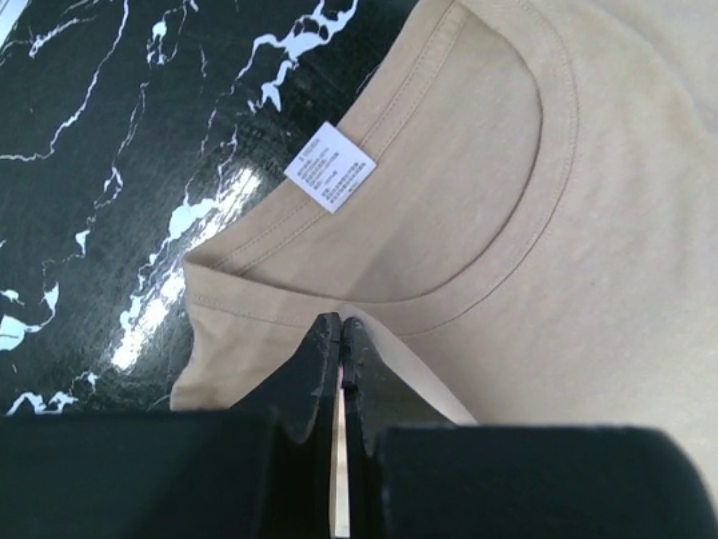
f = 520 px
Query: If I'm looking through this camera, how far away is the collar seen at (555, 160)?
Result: 24.5 cm
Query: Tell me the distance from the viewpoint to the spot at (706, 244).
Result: 25.6 cm
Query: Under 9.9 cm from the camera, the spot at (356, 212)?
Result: No
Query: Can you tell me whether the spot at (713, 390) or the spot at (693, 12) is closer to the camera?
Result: The spot at (693, 12)
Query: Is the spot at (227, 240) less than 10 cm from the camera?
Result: No
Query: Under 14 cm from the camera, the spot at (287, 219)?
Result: No
